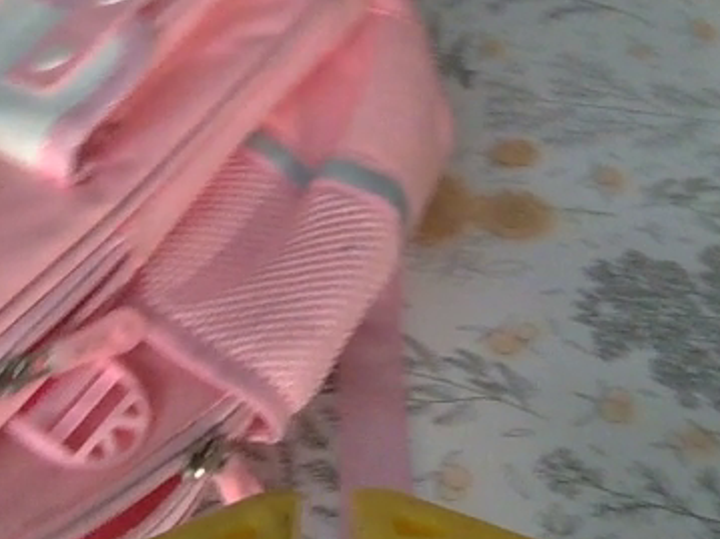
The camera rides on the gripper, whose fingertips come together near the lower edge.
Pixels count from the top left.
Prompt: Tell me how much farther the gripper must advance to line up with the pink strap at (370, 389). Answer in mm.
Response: Roughly 178 mm.

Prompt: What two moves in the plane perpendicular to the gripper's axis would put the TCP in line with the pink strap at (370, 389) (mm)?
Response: Move the gripper 21 mm to the right and 112 mm down.

